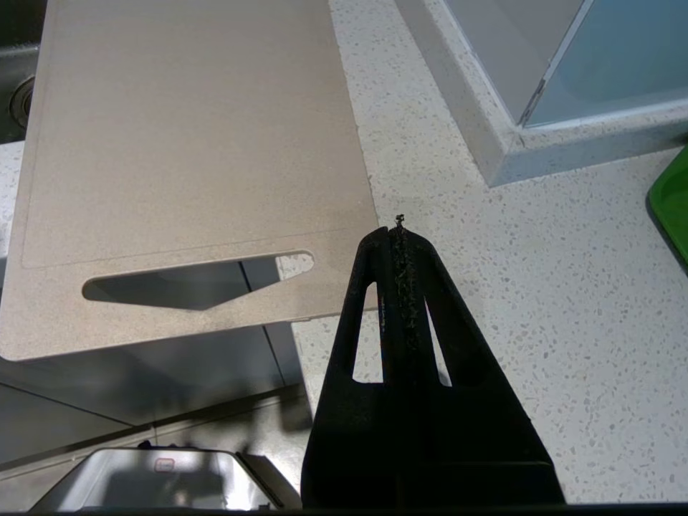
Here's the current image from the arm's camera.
Need depth of the speckled counter located at <536, 301> from the camera.
1) 31.1 cm 2) 62.7 cm 3) 44.1 cm 4) 21.9 cm
1)
How far is the spot at pixel <31, 286> from where the picture was taken?
1) 88.9 cm 2) 61.4 cm 3) 42.5 cm 4) 29.3 cm
4)
ok so the spot at pixel <466, 72> and the spot at pixel <335, 290>, which one is further away from the camera in this shot
1) the spot at pixel <335, 290> 2) the spot at pixel <466, 72>
2)
